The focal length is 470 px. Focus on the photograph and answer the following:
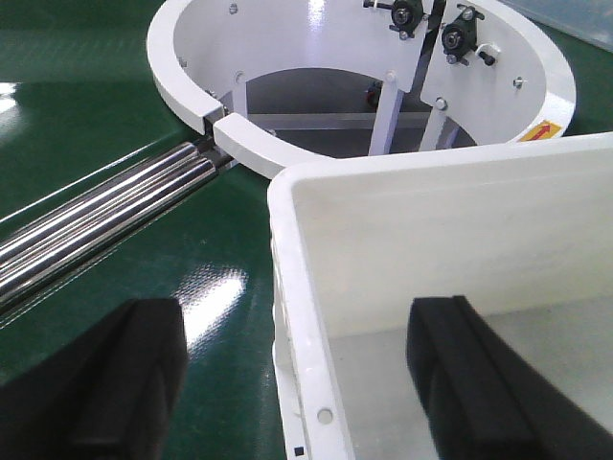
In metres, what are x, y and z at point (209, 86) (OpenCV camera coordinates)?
(-0.172, -0.251, 0.967)

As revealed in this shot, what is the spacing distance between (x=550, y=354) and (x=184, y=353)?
0.444 metres

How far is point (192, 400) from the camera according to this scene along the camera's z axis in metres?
0.422

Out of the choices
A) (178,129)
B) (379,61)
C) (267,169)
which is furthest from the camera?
(379,61)

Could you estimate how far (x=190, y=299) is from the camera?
487 mm

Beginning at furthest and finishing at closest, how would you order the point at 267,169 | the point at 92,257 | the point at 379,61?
the point at 379,61
the point at 267,169
the point at 92,257

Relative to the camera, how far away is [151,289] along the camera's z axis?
0.494 metres

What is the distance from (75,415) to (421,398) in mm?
70

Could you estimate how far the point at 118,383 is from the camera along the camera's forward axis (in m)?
0.084

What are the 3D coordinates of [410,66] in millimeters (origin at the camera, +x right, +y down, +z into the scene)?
(249, -307, 1017)

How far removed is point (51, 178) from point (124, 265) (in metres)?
0.176

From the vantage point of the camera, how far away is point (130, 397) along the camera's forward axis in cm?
8.1

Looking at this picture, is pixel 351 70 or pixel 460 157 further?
pixel 351 70

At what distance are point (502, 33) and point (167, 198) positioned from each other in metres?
0.629

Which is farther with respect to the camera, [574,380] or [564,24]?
[564,24]

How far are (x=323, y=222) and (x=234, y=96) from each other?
0.812 m

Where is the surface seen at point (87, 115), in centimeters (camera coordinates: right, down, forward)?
(-29.2, -13.4, 67.6)

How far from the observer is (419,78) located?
102.5 cm

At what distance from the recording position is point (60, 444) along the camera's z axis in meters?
0.072

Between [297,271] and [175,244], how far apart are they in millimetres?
315

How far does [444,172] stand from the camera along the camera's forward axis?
11.97 inches

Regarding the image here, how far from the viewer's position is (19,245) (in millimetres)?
528

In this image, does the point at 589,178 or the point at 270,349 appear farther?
the point at 270,349
